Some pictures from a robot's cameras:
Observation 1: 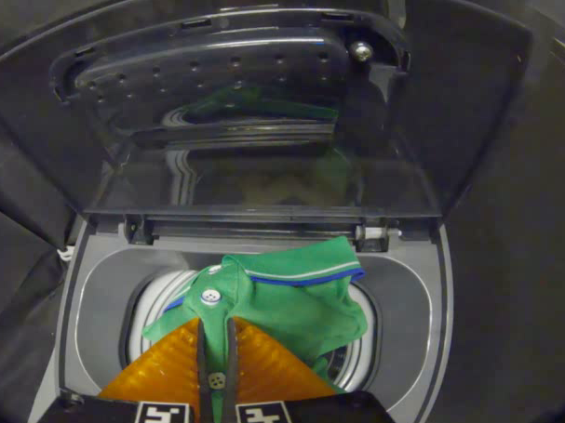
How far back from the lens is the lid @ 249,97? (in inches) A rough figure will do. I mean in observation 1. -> approximately 6 inches
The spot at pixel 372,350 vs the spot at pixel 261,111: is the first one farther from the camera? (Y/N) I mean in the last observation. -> Y
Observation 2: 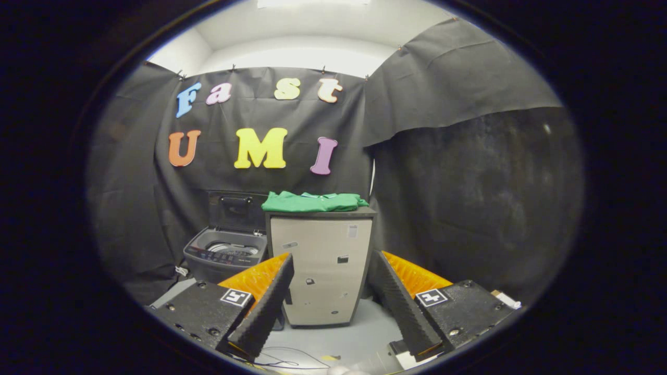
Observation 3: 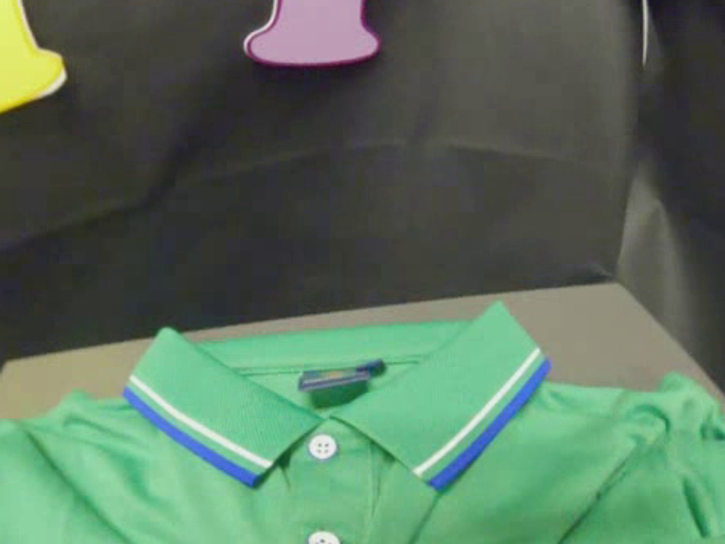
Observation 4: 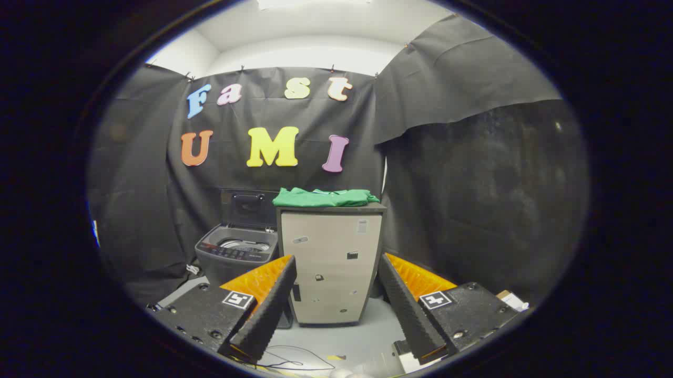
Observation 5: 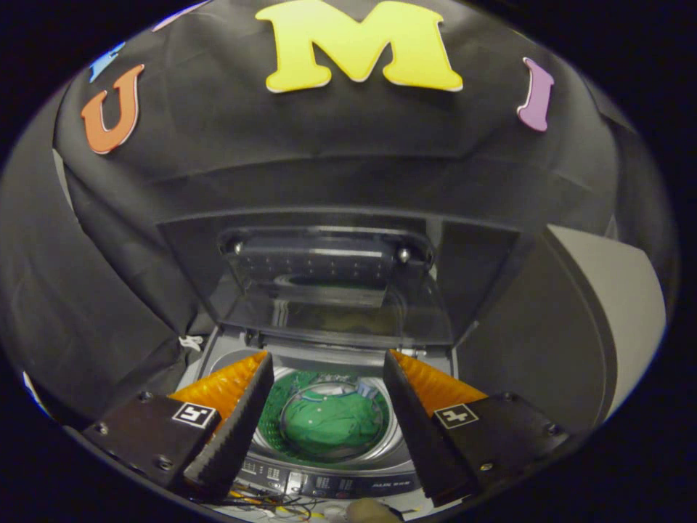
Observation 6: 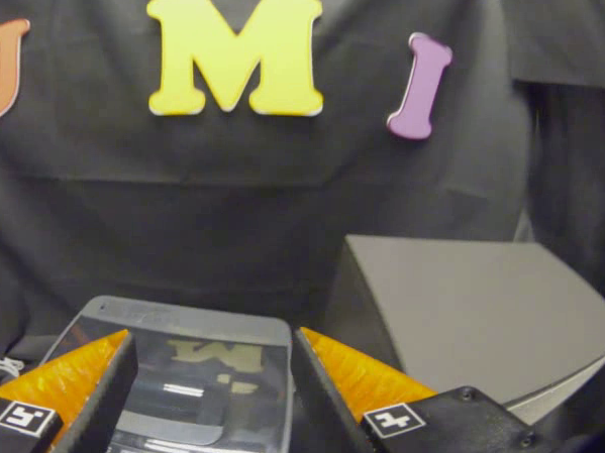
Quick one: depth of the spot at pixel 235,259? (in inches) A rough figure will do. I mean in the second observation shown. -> approximately 20 inches
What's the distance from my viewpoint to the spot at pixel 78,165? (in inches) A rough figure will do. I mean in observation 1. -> approximately 8 inches
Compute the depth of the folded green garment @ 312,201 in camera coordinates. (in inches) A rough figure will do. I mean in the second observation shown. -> approximately 23 inches
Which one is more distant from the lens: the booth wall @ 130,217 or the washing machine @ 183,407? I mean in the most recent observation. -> the booth wall
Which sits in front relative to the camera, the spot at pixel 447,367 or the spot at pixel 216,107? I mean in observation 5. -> the spot at pixel 447,367
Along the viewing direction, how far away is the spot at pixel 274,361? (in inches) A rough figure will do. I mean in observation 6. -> approximately 17 inches
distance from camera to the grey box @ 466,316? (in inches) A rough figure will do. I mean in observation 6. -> approximately 11 inches
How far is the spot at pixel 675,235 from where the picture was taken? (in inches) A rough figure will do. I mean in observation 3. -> approximately 21 inches
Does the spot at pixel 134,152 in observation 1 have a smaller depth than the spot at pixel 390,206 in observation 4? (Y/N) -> Y
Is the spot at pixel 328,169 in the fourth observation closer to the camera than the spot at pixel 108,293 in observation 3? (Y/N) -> N
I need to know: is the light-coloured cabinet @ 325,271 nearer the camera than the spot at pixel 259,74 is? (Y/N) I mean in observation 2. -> Y
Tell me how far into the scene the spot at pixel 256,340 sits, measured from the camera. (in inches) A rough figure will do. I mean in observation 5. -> approximately 12 inches
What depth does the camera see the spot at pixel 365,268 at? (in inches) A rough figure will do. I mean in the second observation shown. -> approximately 23 inches
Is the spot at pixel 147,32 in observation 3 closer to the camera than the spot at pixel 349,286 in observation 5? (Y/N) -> N
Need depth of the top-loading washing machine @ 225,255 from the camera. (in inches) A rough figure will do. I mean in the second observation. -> approximately 20 inches
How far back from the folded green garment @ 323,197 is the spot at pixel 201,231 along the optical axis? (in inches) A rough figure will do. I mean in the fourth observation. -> approximately 17 inches
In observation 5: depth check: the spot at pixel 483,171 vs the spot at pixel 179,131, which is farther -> the spot at pixel 483,171
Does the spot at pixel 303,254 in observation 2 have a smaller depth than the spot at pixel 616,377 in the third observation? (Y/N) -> N
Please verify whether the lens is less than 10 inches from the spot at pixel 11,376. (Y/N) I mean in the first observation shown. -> N
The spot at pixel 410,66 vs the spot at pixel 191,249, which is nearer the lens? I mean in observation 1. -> the spot at pixel 410,66
